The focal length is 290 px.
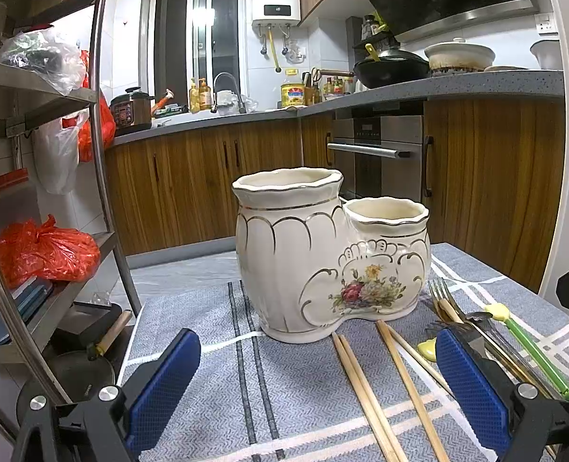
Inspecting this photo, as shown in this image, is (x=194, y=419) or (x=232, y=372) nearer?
(x=194, y=419)

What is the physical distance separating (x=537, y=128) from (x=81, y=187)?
166.0 cm

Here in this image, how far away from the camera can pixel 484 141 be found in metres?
0.45

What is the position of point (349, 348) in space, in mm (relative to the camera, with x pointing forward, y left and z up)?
(217, -51, -95)

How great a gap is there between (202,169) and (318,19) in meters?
1.35

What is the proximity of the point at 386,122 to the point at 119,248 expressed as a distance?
2.934ft

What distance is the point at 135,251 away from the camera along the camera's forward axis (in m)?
1.60

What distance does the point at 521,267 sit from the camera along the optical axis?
0.40 metres

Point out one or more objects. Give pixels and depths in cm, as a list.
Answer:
- cream floral two-cup ceramic holder (329, 263): 20.3 cm
- grey striped cloth-covered tabletop (206, 320): 26.9 cm

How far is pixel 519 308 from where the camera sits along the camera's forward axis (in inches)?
8.70

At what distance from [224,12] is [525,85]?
2348 mm

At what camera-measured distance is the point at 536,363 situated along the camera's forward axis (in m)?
0.15

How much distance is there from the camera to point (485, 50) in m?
0.61

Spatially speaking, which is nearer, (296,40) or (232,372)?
(232,372)

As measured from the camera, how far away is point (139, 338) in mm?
251

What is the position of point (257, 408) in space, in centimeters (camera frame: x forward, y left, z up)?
(17.0, 2.1, -11.9)

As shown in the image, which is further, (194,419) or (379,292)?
(379,292)

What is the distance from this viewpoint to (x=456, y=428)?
0.13 meters
